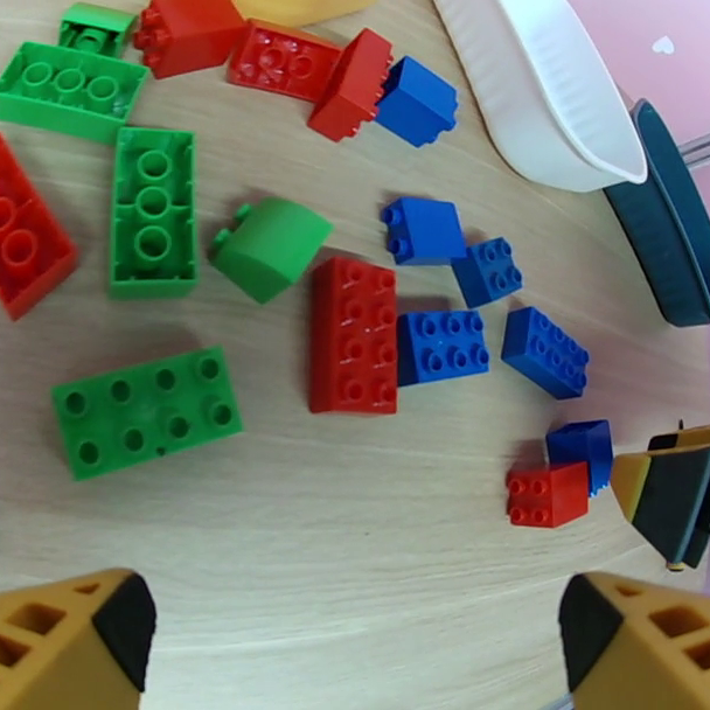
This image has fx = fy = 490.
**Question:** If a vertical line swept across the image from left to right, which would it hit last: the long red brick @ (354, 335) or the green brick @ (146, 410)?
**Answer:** the long red brick

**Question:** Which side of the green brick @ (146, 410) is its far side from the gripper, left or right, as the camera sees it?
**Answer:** left

